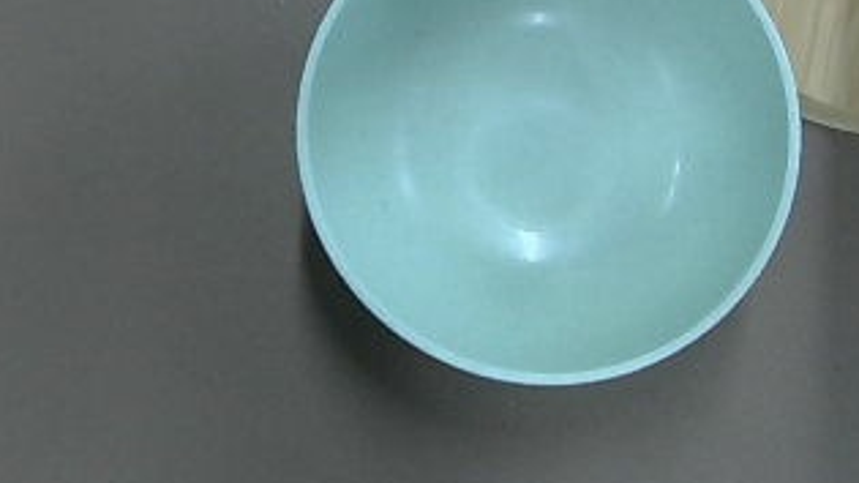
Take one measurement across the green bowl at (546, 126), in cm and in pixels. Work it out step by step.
Real size: about 13.3 cm
Edges: (298, 135), (797, 135)
Apparent size = 797 - 298 = 499 px
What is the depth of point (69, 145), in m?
0.39
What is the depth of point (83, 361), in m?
0.39
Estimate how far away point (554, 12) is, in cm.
37.8
